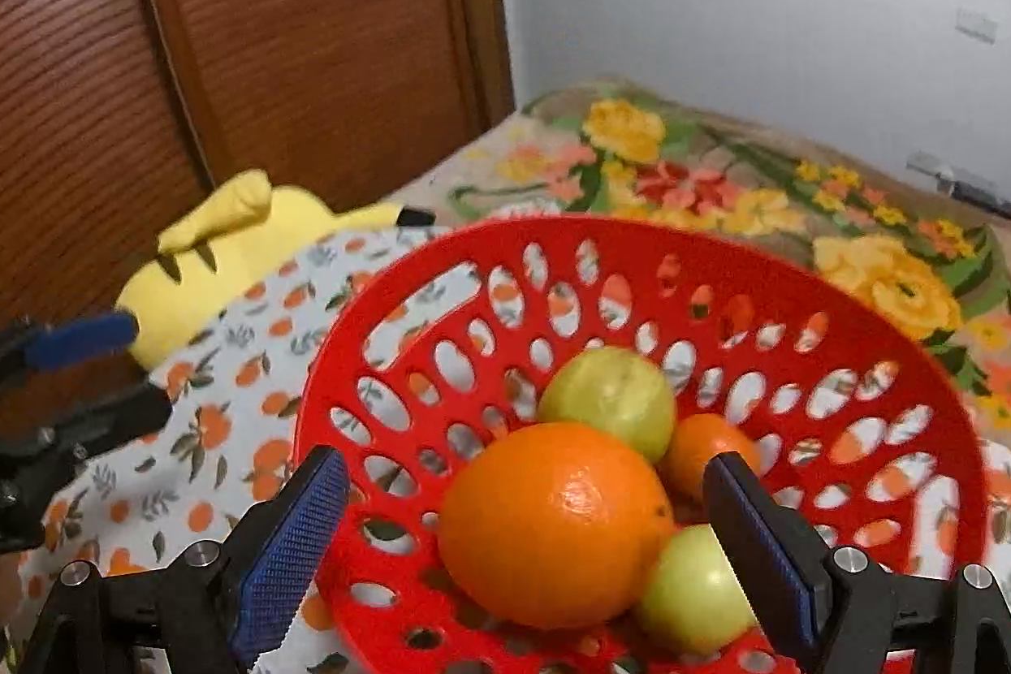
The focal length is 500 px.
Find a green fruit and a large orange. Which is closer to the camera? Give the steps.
Green fruit: pixel (613, 391), depth ≈ 20.8 cm
Large orange: pixel (555, 527), depth ≈ 13.9 cm
Depths: 13.9 < 20.8
Closer: large orange
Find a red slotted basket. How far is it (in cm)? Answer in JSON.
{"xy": [853, 416], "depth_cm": 18.1}
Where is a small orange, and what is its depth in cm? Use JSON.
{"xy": [699, 438], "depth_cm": 20.9}
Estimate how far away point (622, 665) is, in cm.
16.1
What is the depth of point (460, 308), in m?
0.235
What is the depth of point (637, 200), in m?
0.962
